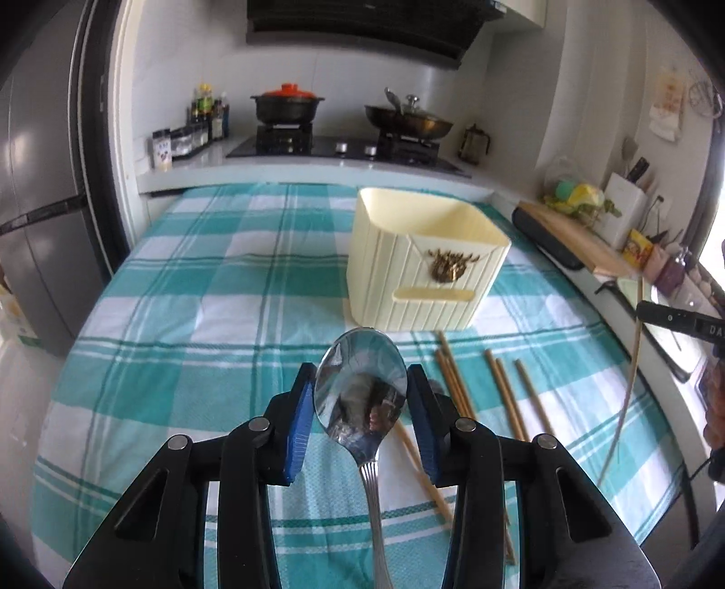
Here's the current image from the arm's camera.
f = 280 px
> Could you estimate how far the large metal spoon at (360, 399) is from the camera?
10.1 centimeters
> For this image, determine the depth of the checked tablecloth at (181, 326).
27.1 centimeters
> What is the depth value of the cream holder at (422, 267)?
26.0 centimeters
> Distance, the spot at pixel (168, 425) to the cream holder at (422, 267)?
27.8 centimeters
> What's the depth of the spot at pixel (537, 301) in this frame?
40.9 centimeters
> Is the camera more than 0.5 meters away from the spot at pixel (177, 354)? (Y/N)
N
